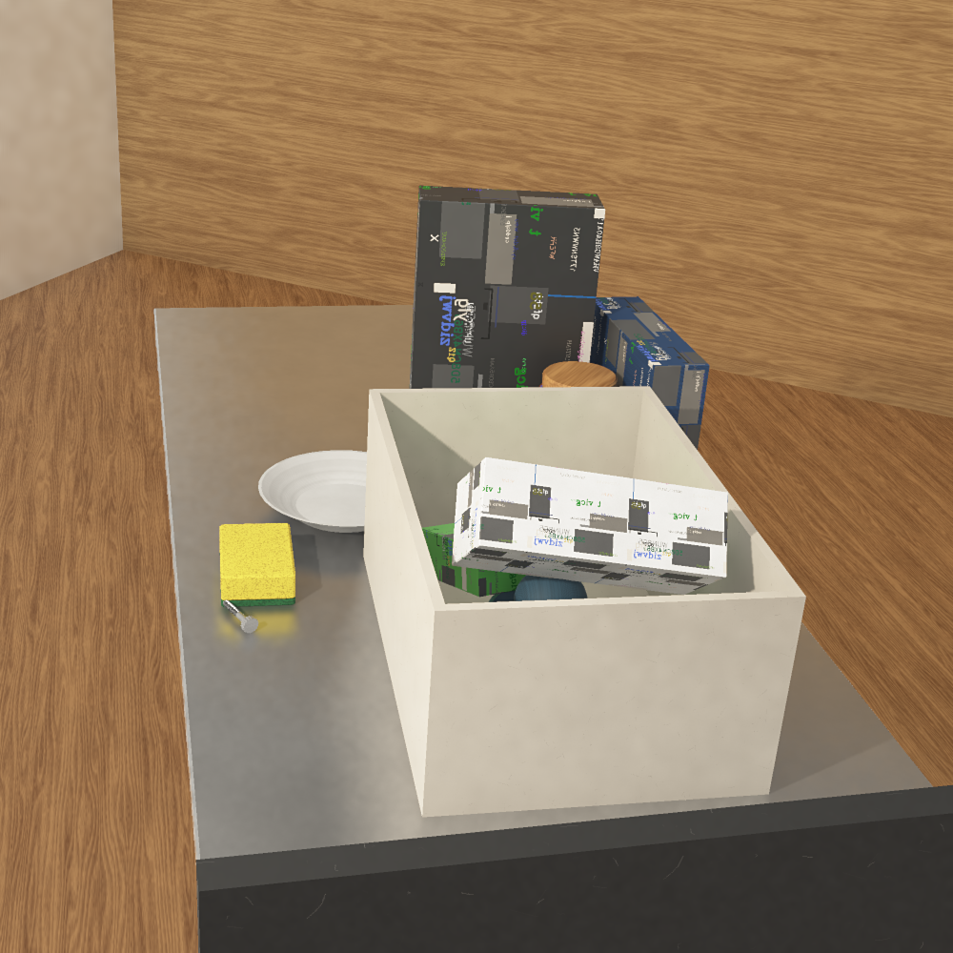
Q1. If I'm looking through this camera, how far away is the bolt at pixel 245,620? Round it. Tell me briefly.
A1. Roughly 1.2 m from the viewpoint.

Q2. Tell me the distance from the camera to the sponge at pixel 256,564. Round it. Answer in a sentence.
A2. It's roughly 1.3 m from the lens.

Q3. Need depth of the box at pixel 590,527 from the camera. Round it. Answer in a sentence.
A3. I'd say 1.0 m.

Q4. Going by depth from the camera, is the spot at 547,780 the nearer one relative to the spot at 361,87?
A4. Yes

